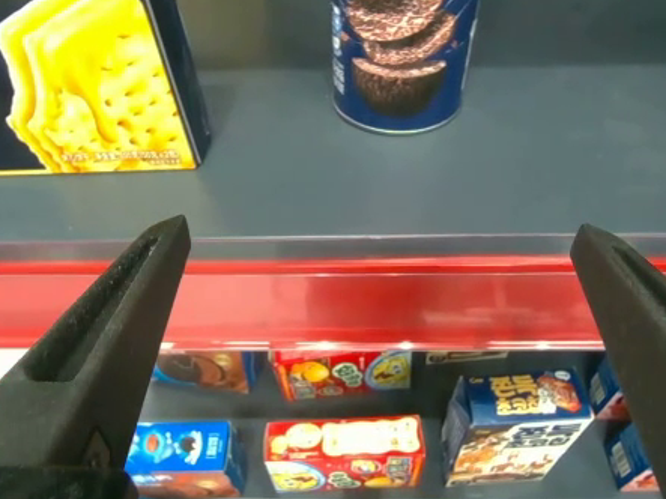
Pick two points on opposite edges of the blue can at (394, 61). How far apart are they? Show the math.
Physical size ≈ 5.7 cm
Edges: (333, 61), (468, 61)
Size in the image = 468 - 333 = 135 px
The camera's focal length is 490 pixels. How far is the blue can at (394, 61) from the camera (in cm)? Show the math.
Distance = focal length * physical size / size in the image = 490 * 5.7 / 135 = 20.7 cm
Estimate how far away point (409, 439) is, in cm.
44.3
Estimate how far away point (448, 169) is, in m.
0.212
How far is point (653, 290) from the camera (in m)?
0.100
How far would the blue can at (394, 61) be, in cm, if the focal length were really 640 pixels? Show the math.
Distance = focal length * physical size / size in the image = 640 * 5.7 / 135 = 27.0 cm
